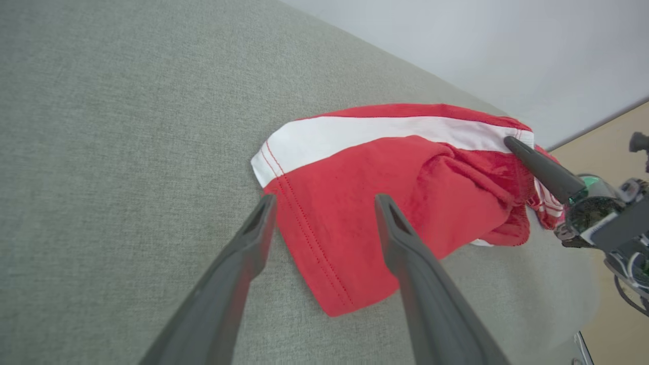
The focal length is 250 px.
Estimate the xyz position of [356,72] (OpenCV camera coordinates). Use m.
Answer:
(0.041, -0.120, 0.292)

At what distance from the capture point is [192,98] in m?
0.170

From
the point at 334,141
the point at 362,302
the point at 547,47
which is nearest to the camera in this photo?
the point at 362,302

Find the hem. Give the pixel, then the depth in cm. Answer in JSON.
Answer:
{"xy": [305, 235], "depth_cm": 15.8}

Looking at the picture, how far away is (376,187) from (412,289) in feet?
0.390

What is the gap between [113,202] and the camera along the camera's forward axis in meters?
0.125

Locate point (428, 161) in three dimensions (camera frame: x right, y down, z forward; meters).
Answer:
(0.089, -0.011, 0.207)

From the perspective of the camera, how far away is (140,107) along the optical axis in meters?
0.151

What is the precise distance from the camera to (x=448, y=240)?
0.642 ft

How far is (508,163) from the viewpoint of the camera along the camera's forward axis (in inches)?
9.48

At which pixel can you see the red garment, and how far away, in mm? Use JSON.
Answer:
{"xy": [358, 203], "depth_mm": 174}

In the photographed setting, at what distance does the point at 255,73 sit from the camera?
0.687 ft

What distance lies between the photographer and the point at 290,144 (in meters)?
0.174

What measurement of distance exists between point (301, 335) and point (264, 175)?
99mm

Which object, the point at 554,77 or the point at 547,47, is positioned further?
the point at 554,77

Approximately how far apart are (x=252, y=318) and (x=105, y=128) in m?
0.135

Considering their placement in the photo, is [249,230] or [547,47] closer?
[249,230]

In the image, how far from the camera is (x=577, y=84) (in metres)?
0.774

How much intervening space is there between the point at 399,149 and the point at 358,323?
0.420ft
